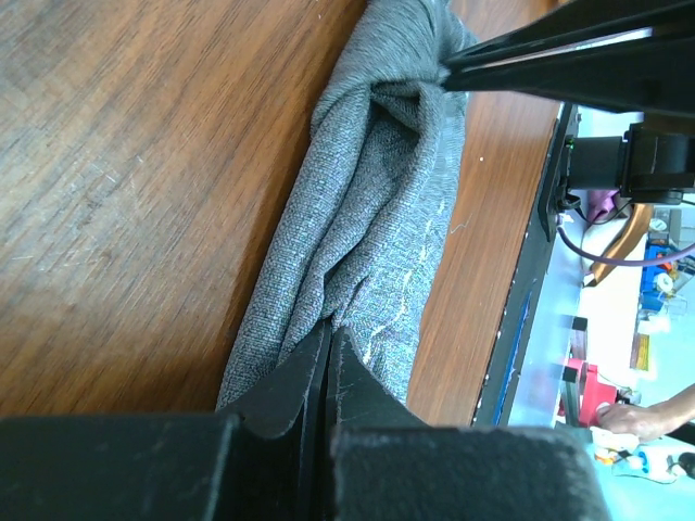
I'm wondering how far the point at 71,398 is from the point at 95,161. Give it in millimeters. about 50 mm
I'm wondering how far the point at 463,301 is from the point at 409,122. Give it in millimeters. about 175 mm
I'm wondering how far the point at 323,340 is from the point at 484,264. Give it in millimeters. about 232 mm
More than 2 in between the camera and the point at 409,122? yep
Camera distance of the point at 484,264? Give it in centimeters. about 32.8 cm
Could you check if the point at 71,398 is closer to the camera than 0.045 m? nope
